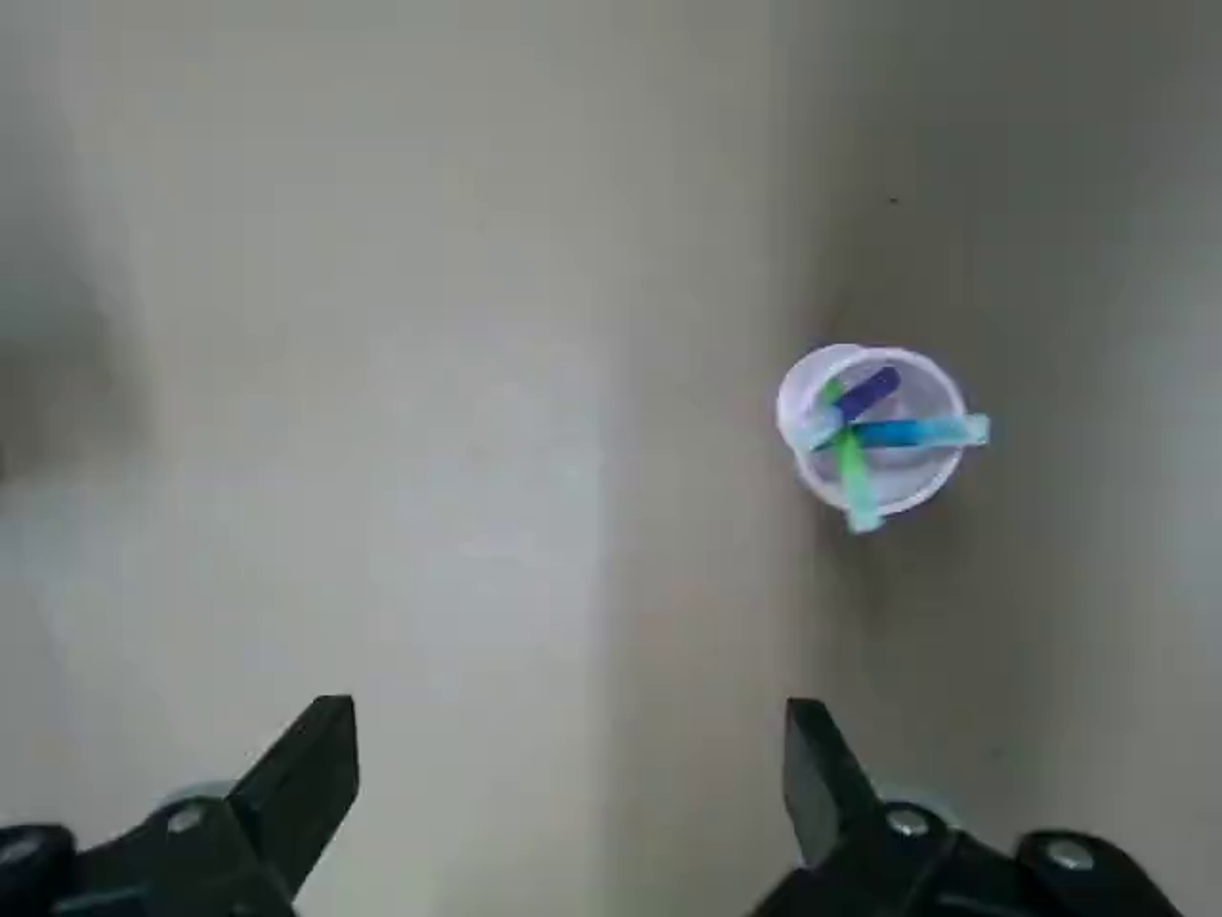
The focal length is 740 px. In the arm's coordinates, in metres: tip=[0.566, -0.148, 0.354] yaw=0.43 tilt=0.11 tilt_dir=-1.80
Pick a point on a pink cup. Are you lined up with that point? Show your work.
Pink cup: at (938, 388)
Spot straight below the gripper: (647, 431)
Offset right in the picture ≈ 0.159 m
Offset up in the picture ≈ 0.040 m
Picture right, in the arm's axes = (cos(yaw), sin(yaw)) = (cos(0.43), sin(0.43)) = (0.909, 0.417)
Picture up, in the arm's axes = (-sin(yaw), cos(yaw)) = (-0.417, 0.909)
Move = offset right · picture right + offset up · picture up = 0.159 · (0.909, 0.417) + 0.040 · (-0.417, 0.909) = (0.128, 0.103) m
New position = tip + move = (0.566, -0.148) + (0.128, 0.103) = (0.694, -0.045) m
Distance to move = √(0.128² + 0.103²) = 0.164 m
Lined up (within 0.02 m)? 0.164 ≥ 0.02, so no
